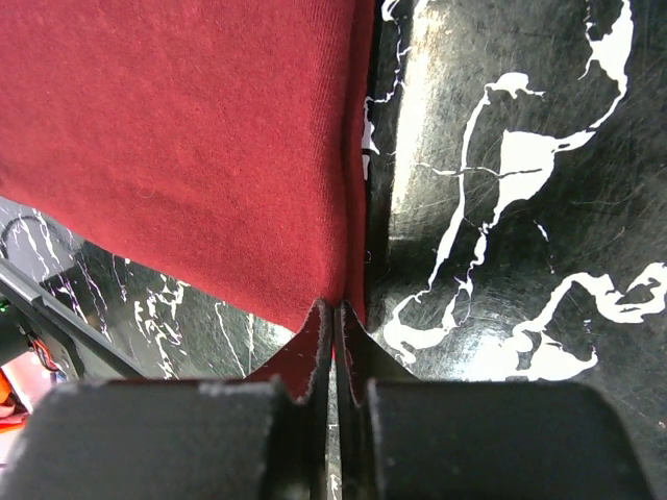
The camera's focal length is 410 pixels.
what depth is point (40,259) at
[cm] approximately 34.9 centimeters
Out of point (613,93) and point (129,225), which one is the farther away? point (129,225)
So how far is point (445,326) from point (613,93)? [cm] approximately 8.3 centimeters
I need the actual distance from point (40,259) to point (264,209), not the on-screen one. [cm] approximately 30.6 centimeters
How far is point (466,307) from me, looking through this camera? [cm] approximately 13.2 centimeters
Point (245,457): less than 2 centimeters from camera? nope
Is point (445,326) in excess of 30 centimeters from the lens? nope
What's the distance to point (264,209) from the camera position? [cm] approximately 14.9 centimeters
